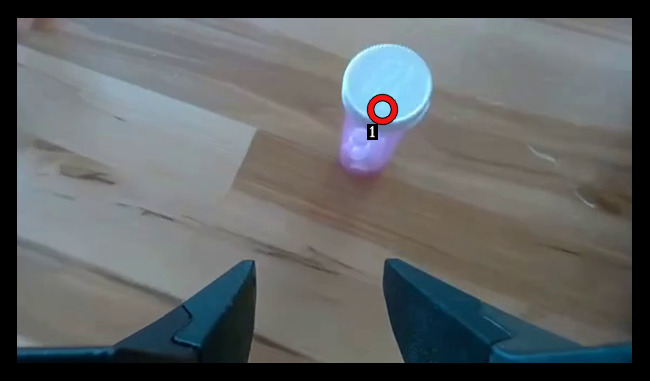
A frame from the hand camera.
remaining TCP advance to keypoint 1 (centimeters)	1.4
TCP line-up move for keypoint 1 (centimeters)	1.6 right, 4.8 up
